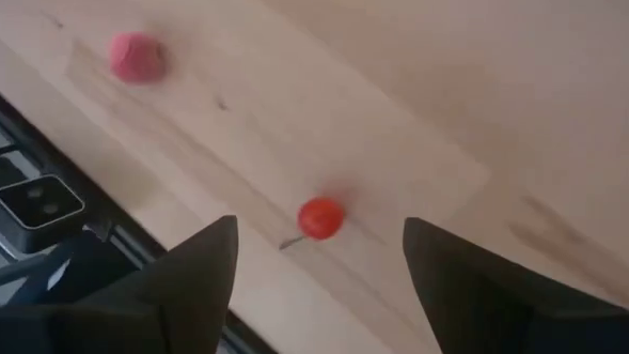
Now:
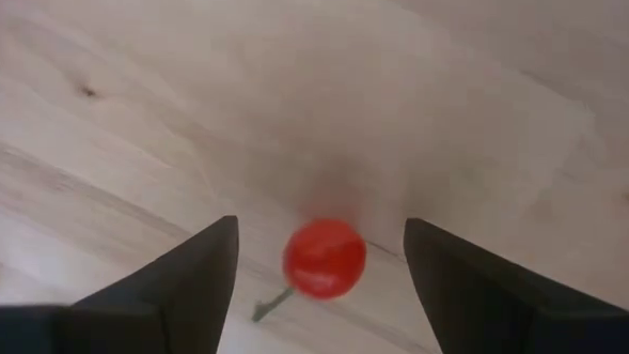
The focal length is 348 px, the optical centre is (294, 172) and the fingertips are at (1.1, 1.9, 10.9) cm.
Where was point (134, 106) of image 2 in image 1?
[241, 117]
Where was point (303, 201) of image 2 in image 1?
[317, 185]
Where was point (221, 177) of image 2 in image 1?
[275, 162]
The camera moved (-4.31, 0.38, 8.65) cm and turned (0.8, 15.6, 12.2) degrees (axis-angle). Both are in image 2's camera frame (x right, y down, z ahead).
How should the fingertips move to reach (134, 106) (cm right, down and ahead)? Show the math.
Same point in image 1: (241, 117)
Lens distortion: small
Without the rotation = (241, 117) rotated by (-0.8, -15.6, -12.2) degrees = (127, 142)
Disparity in y = 142 - 106 = 36 px
Pixels from centre = 142 - 172 = -30 px
Depth = (focal length * move down - pixels from centre * move ahead) / disparity = (348 * 0.38 - (-30) * 8.65) / 36 = (132.24 - (-259.5)) / 36 = 391.74 / 36 = 10.9 cm
Right of the camera = (x - centre x) * depth / focal length = (134 - 294) * 10.9 / 348 = -5.0 cm
Down from the camera = (y - centre y) * depth / focal length = (106 - 172) * 10.9 / 348 = -2.1 cm
Offset = (right, down, depth) - fingertips = (-5.0, -2.1, 10.9) - (1.1, 1.9, 10.9) = (-6.1, -4.0, 0.0) cm
Is that point where the fingertips would close? no
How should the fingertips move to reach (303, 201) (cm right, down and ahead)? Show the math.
Same point in image 1: (317, 185)
Lens distortion: small
Without the rotation = (317, 185) rotated by (-0.8, -15.6, -12.2) degrees = (225, 195)
Disparity in x = 225 - 303 = -78 px
Pixels from centre = 225 - 294 = -69 px
Depth = (focal length * move right - pixels from centre * move ahead) / disparity = (348 * (-4.31) - (-69) * 8.65) / (-78) = (-1499.88 - (-596.85)) / (-78) = -903.03 / (-78) = 11.6 cm
Right of the camera = (x - centre x) * depth / focal length = (303 - 294) * 11.6 / 348 = 0.3 cm
Down from the camera = (y - centre y) * depth / focal length = (201 - 172) * 11.6 / 348 = 1.0 cm
Offset = (right, down, depth) - fingertips = (0.3, 1.0, 11.6) - (1.1, 1.9, 10.9) = (-0.8, -0.9, 0.7) cm
Is that point where the fingertips would close? maybe
